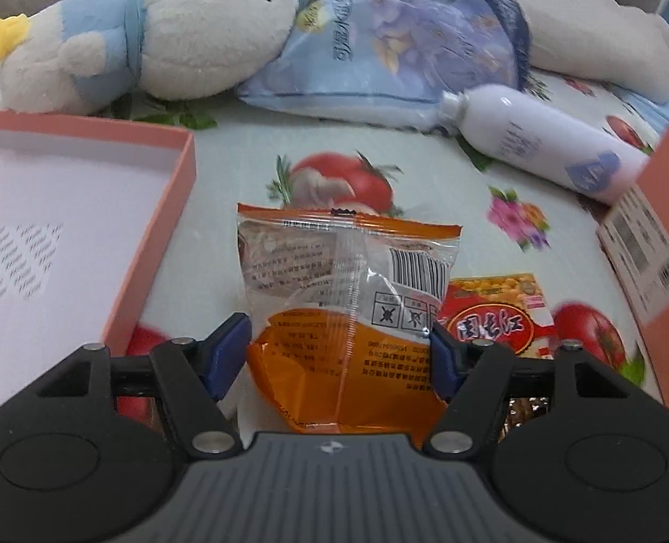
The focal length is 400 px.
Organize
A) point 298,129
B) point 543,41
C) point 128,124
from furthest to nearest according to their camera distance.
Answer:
point 543,41 → point 298,129 → point 128,124

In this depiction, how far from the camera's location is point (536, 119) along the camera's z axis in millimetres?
262

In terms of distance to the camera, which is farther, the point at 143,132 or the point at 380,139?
the point at 380,139

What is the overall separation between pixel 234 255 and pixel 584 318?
0.221 meters

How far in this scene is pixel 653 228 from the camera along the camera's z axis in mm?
215

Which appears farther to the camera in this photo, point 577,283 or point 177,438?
point 577,283

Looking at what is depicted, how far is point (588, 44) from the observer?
42.7cm

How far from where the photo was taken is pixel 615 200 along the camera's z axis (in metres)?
0.278

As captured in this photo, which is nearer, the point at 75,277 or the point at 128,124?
the point at 75,277

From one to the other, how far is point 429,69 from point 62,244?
298mm

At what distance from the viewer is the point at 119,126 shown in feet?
0.677

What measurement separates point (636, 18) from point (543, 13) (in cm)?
38.9

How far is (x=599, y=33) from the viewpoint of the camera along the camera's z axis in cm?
43.2

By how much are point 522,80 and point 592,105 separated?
0.230m

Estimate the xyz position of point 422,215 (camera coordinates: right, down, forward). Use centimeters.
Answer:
(5.6, -3.5, 25.1)

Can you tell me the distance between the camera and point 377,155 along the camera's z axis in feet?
0.906

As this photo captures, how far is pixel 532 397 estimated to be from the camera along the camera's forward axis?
92 millimetres

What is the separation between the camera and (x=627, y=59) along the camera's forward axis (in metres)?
0.451

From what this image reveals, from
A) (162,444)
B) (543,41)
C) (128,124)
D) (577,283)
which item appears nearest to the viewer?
(162,444)

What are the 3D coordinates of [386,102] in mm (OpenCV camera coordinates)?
(40, -128, 288)

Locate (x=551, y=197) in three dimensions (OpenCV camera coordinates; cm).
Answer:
(17.8, -5.7, 29.1)

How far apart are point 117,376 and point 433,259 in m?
0.114

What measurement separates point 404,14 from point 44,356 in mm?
344
